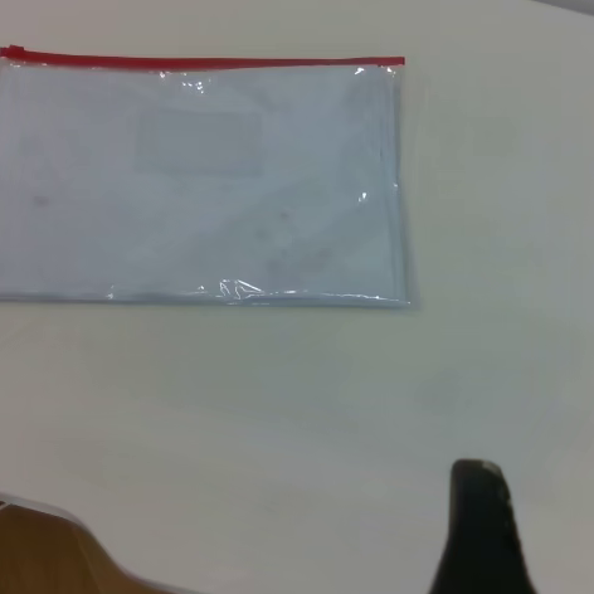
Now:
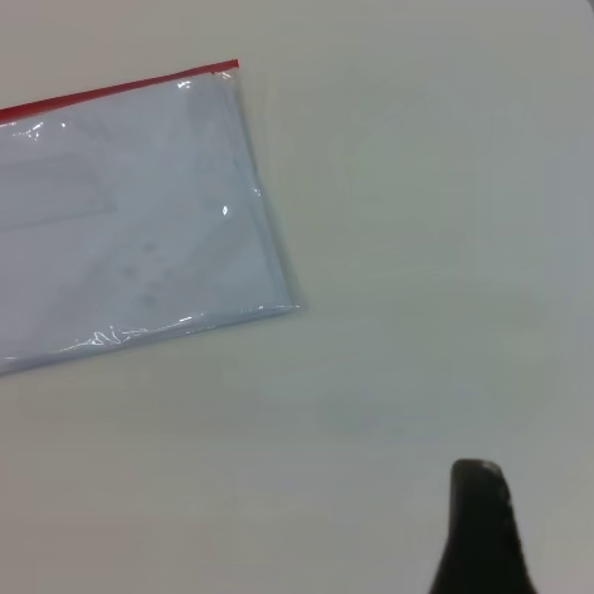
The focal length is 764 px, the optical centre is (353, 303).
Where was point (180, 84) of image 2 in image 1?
[350, 71]
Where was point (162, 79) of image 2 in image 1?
[334, 62]
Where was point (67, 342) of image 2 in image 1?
[192, 286]
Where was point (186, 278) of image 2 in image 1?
[313, 253]
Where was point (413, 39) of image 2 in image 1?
[581, 73]
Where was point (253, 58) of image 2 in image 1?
[421, 59]
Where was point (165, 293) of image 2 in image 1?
[290, 263]
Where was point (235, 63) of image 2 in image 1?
[402, 61]
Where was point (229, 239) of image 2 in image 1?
[360, 226]
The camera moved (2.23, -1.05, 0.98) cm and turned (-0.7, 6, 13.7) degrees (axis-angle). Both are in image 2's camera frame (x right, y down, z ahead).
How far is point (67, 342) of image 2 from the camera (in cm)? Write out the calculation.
Same point in image 1: (192, 286)
Lens distortion: small
With the camera's turn undone = (192, 286) rotated by (0.7, -6, -13.7) degrees = (106, 326)
Disparity in x = 106 - 67 = 39 px
Pixels from centre = 106 - 353 = -247 px
Depth = (focal length * move right - pixels from centre * move ahead) / disparity = (764 * 2.23 - (-247) * 0.98) / 39 = (1703.72 - (-242.06)) / 39 = 1945.78 / 39 = 49.9 cm
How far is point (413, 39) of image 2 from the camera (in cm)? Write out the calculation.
Same point in image 1: (581, 73)
Lens distortion: small
With the camera's turn undone = (581, 73) rotated by (0.7, -6, -13.7) degrees = (437, 31)
Disparity in x = 437 - 413 = 24 px
Pixels from centre = 437 - 353 = 84 px
Depth = (focal length * move right - pixels from centre * move ahead) / disparity = (764 * 2.23 - 84 * 0.98) / 24 = (1703.72 - 82.32) / 24 = 1621.4 / 24 = 67.6 cm
